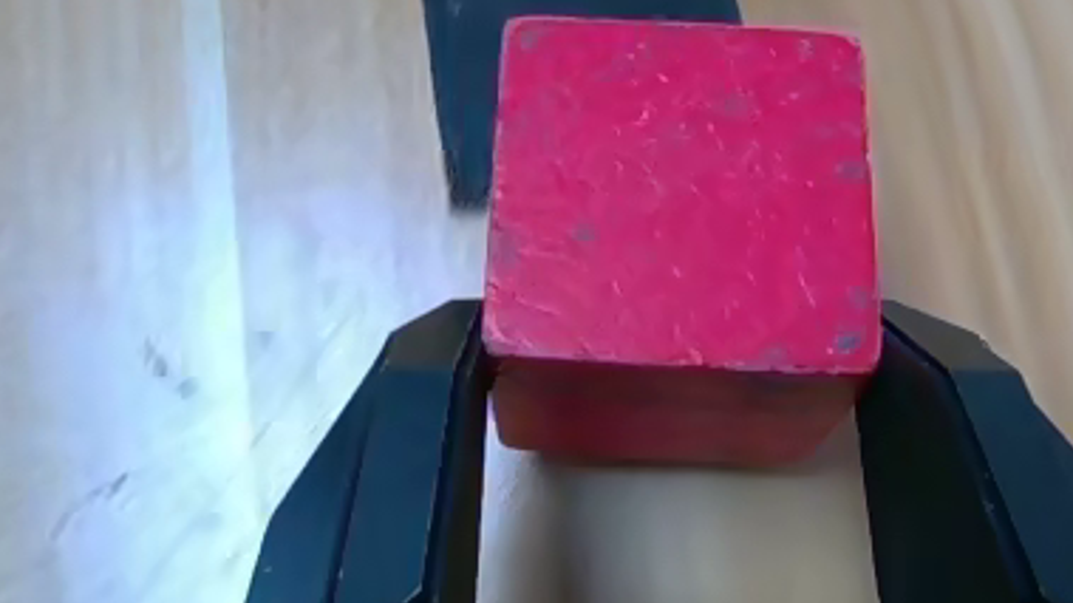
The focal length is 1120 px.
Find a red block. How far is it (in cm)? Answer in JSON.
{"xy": [680, 301], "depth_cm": 11.1}
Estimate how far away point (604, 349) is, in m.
0.11
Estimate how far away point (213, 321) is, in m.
0.16
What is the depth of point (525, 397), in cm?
12.0
